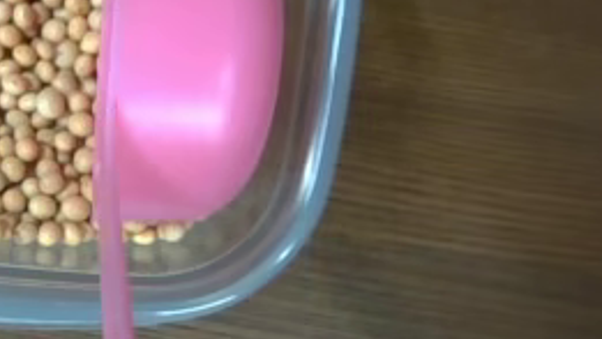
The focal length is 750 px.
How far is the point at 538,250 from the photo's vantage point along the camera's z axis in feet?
0.934

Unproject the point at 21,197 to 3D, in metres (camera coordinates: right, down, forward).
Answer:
(-0.070, 0.007, 0.180)

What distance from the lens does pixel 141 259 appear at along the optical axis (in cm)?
18.0

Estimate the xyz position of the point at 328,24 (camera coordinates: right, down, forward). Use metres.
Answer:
(0.005, -0.032, 0.173)

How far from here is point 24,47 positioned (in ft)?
0.597

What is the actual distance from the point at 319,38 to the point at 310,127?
20 mm

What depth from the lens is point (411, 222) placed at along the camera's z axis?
0.871 feet

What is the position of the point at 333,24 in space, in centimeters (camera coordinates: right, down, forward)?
(0.6, -3.2, 17.3)

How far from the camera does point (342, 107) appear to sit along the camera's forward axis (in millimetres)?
174

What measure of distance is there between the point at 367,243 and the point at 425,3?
0.267ft

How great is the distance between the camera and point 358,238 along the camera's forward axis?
0.259 m

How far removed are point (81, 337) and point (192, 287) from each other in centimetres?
7.8

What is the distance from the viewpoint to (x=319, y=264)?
25.4 centimetres

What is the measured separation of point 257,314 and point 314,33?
4.21 inches

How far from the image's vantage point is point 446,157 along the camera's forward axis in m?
0.269

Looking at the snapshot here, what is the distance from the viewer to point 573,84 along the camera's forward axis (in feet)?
0.935

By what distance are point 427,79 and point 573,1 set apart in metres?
0.060
